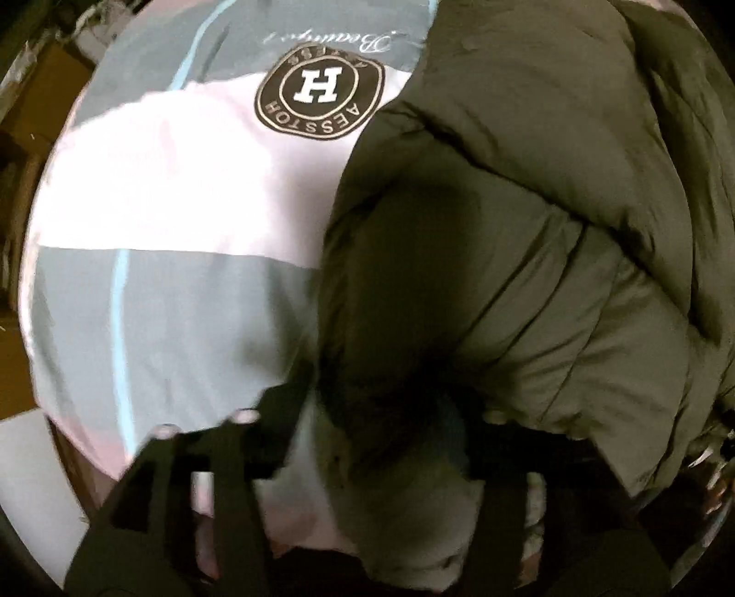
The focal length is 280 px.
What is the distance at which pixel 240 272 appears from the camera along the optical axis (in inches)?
5.59

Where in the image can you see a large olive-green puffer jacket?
[528, 230]

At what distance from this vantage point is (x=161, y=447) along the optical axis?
2.23 inches

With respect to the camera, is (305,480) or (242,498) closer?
(242,498)

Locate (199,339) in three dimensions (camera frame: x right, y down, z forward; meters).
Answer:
(-0.096, 0.026, 0.138)

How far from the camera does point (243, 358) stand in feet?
0.46

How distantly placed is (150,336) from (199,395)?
5.0cm

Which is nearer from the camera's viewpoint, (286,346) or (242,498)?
(242,498)

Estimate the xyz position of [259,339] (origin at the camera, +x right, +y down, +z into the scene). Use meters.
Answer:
(-0.058, 0.025, 0.142)

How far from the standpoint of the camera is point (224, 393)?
138mm

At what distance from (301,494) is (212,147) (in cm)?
22.9

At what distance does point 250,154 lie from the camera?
0.469 feet

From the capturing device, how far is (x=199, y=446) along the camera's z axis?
0.202ft

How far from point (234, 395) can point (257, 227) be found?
0.312 ft

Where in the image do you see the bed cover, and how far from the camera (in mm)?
[175,230], 137 mm

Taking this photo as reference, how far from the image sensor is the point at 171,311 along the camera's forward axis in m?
0.14

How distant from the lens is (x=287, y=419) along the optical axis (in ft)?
0.25

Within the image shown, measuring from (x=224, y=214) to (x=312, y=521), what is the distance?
20.6cm
